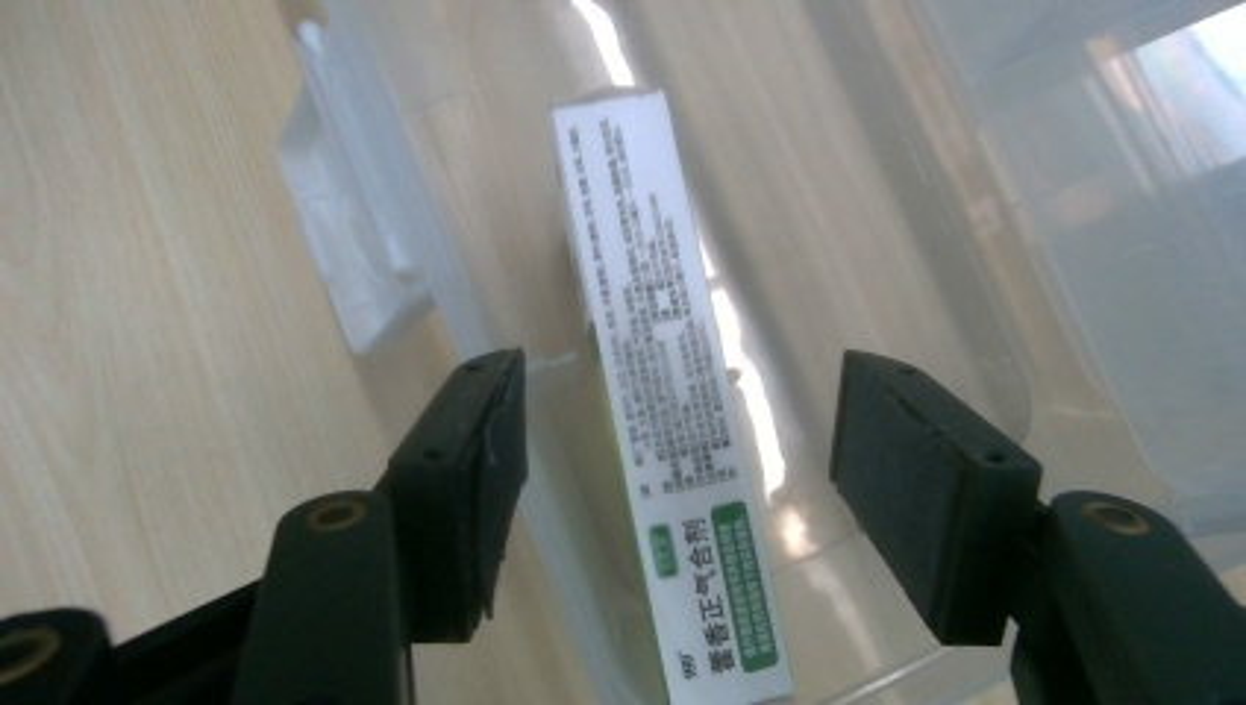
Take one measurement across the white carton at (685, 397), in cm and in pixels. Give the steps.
Physical size ~ 2.6 cm
Endpoints: (612, 413), (727, 389)
Apparent size = sqrt((727 - 612)**2 + (413 - 389)**2) = 117 px
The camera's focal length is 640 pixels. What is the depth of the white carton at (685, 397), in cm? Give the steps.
Distance = focal length * physical size / apparent size = 640 * 2.6 / 117 = 14.2 cm
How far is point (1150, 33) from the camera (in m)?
0.262
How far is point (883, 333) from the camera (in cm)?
24.8
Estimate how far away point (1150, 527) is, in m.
0.063
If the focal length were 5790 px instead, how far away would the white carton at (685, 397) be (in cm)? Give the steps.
Distance = focal length * physical size / apparent size = 5790 * 2.6 / 117 = 128.7 cm
